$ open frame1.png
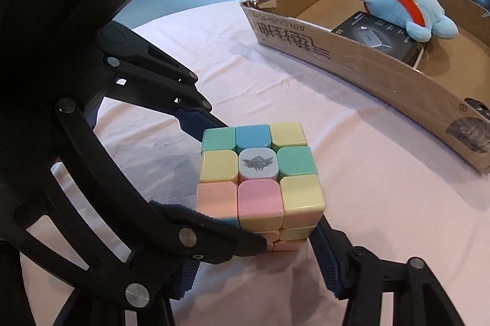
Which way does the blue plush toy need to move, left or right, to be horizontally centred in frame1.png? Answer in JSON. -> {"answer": "left"}
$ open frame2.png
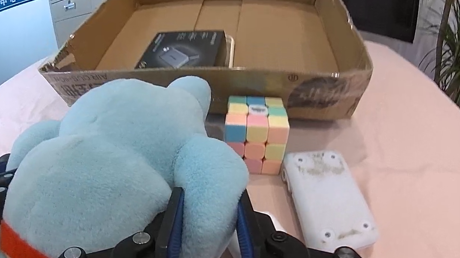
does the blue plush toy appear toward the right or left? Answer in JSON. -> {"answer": "left"}
